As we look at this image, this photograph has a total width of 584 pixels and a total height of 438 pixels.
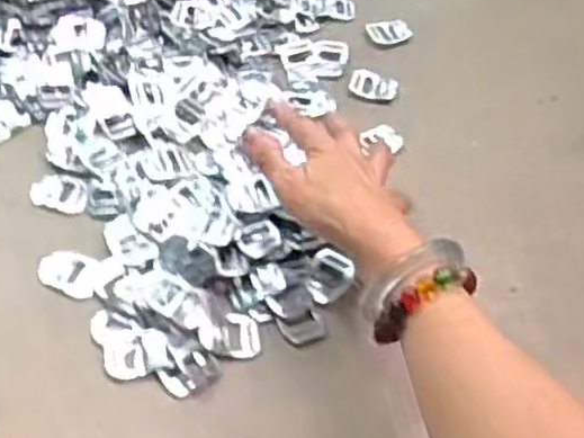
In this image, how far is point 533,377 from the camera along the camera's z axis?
34.5 centimetres

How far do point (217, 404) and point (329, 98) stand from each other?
0.913 feet

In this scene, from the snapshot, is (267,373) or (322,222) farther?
(267,373)

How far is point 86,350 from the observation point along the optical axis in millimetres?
493

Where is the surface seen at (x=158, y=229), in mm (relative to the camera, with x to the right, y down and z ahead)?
(-94, 7, 546)

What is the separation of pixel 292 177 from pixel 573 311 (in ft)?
0.720

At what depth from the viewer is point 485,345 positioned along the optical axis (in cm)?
36.4

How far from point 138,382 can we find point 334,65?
32.1 cm

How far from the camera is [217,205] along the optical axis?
54.9 centimetres

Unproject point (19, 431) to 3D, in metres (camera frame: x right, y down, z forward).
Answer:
(-0.161, 0.126, 0.461)

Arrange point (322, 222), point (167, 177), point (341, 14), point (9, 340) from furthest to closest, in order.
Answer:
point (341, 14)
point (167, 177)
point (9, 340)
point (322, 222)

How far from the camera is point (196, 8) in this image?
0.667 m

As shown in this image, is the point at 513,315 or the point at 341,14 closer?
the point at 513,315

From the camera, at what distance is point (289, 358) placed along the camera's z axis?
0.509m

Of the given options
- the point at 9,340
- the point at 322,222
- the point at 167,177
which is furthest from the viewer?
the point at 167,177

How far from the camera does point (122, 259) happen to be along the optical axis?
1.741 ft

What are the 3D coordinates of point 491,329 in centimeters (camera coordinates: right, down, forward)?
(9.3, 5.2, 37.0)

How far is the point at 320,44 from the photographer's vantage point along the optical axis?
67.8 centimetres

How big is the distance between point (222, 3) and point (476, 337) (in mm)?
423

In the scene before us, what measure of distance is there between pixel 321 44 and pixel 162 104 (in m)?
0.156

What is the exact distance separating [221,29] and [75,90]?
136 mm

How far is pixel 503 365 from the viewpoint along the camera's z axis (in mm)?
352

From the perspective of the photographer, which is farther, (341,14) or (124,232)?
(341,14)
